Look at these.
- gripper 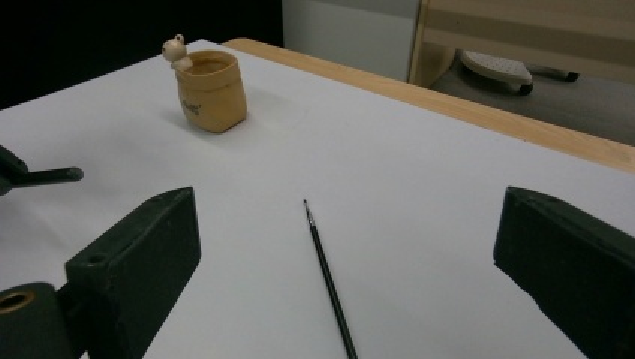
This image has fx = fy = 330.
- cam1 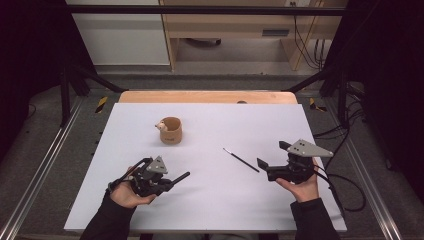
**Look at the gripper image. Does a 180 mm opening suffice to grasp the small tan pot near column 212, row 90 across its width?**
Yep

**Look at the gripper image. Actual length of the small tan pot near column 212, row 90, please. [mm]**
It's 109 mm long.

